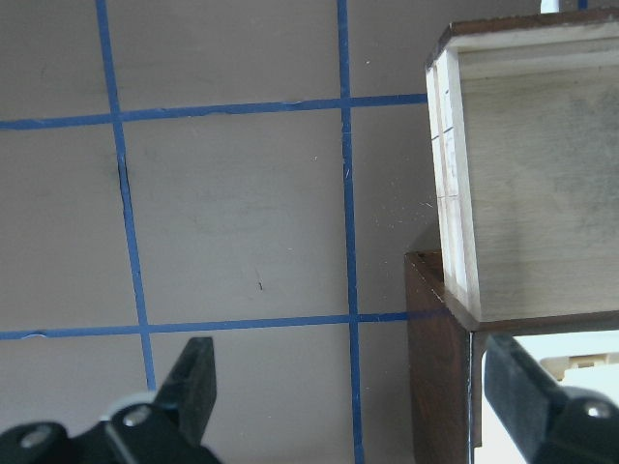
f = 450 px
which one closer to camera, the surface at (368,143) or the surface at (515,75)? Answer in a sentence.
The surface at (515,75) is closer to the camera.

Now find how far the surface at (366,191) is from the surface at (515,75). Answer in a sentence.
They're about 0.18m apart.

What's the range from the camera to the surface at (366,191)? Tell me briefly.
Approximately 0.48m.

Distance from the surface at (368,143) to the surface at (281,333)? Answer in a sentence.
The distance is about 0.23m.

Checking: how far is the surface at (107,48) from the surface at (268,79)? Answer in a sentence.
I'd say 0.16m.

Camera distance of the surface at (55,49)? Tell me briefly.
About 0.45m.

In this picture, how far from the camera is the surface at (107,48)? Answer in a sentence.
Its depth is about 0.45m.

